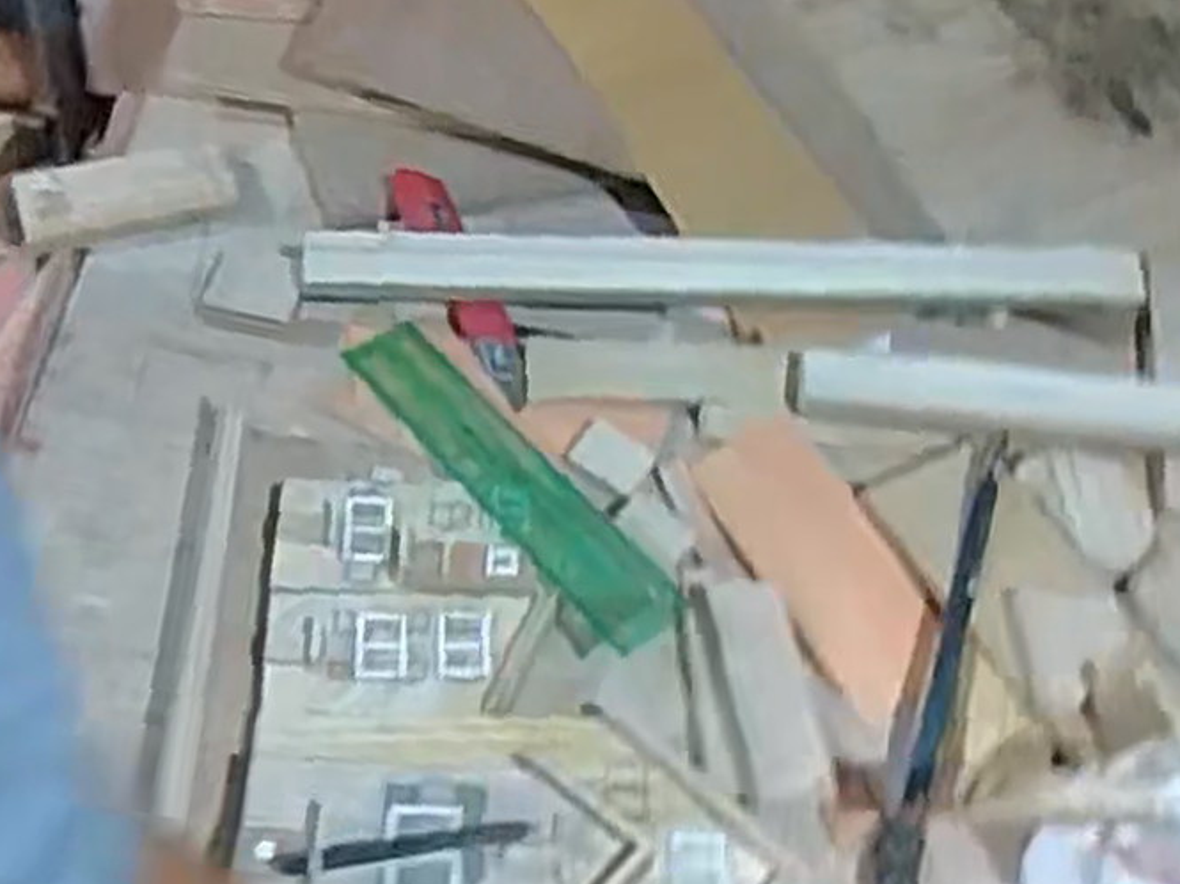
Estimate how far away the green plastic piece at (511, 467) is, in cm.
74.9
